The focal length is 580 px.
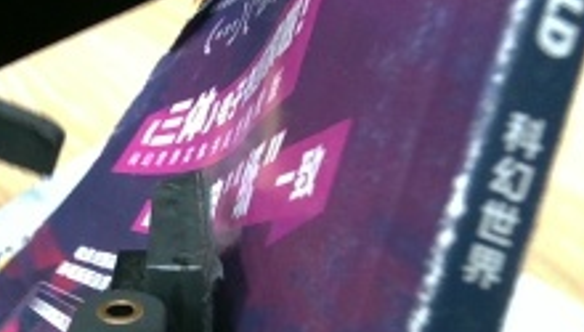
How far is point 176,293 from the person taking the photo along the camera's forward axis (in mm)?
78

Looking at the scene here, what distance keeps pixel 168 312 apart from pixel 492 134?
4.9cm

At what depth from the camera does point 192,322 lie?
0.259ft

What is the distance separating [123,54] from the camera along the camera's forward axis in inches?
14.66

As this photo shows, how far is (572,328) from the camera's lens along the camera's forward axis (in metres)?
0.181

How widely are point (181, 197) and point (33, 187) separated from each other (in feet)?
0.586

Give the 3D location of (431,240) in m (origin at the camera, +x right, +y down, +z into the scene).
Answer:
(0.011, 0.006, 0.049)

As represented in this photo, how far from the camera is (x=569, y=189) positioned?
9.84 inches

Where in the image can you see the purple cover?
(367, 155)

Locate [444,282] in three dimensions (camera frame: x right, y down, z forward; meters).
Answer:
(0.012, 0.009, 0.048)

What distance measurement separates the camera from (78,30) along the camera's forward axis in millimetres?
1384

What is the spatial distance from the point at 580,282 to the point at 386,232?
185 millimetres

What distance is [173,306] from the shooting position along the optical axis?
79 mm

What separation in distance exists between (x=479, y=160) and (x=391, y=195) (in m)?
0.010

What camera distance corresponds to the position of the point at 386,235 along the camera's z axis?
0.182 feet
